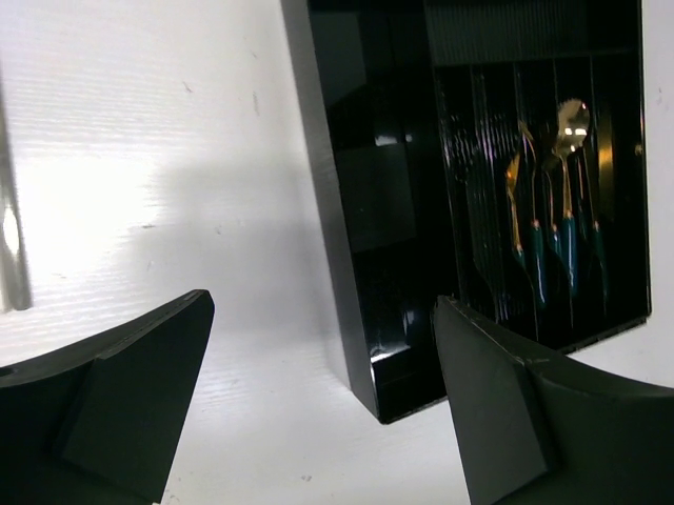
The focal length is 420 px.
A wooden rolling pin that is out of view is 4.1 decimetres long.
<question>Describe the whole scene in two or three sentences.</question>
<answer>A dark, glossy tray with compartments sits on a pale surface, holding gold-coloured cutlery with dark teal handles. Two dark gripper fingers reach in from the bottom of the view, and part of a thin metallic object shows at the left edge.</answer>
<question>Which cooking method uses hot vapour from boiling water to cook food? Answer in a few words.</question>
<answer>Steaming</answer>
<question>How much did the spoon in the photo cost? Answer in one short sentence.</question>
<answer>The photo can't show what the spoon cost, so I can't tell.</answer>
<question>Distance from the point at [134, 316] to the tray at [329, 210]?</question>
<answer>about 15.1 cm</answer>
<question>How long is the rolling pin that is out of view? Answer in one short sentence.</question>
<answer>The rolling pin is 4.1 decimetres long.</answer>
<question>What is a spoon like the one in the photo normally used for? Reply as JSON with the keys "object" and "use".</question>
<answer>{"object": "spoon", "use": "scooping, stirring or eating food"}</answer>
